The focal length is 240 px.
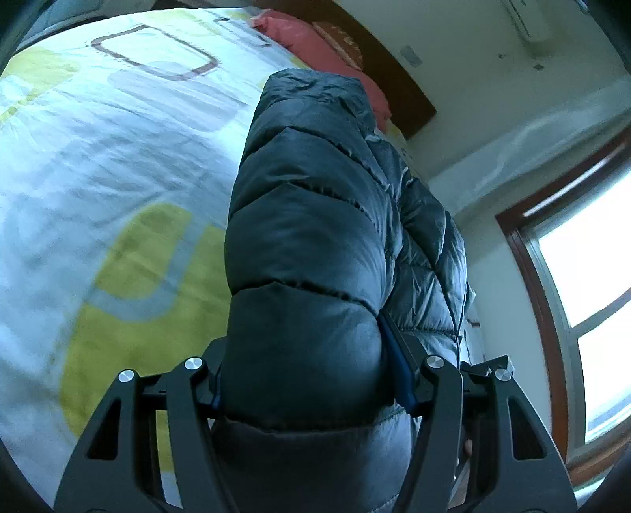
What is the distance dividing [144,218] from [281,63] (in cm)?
77.6

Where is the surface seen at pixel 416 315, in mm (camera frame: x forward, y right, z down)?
(137, 62, 37)

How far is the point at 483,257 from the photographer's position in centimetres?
87.3

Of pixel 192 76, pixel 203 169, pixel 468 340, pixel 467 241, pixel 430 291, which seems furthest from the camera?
pixel 467 241

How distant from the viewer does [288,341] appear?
75 mm

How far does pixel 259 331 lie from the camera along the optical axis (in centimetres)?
7.7

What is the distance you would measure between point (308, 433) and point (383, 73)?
1.780m

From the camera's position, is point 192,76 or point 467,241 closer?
point 192,76

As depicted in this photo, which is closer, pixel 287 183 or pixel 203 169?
pixel 287 183

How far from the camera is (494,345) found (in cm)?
69.8

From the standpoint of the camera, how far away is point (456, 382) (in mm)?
61

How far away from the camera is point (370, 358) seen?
0.084m

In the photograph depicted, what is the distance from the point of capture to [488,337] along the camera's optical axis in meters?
0.732

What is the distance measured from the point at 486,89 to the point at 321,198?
6.573ft

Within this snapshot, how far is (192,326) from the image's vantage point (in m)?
0.152

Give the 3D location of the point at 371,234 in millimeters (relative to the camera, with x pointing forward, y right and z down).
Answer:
(114, 27, -10)

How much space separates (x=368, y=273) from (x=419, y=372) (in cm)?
4.7

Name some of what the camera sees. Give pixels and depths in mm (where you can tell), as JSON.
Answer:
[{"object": "puffy jacket", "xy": [308, 252], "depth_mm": 91}, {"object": "bed", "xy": [98, 177]}]
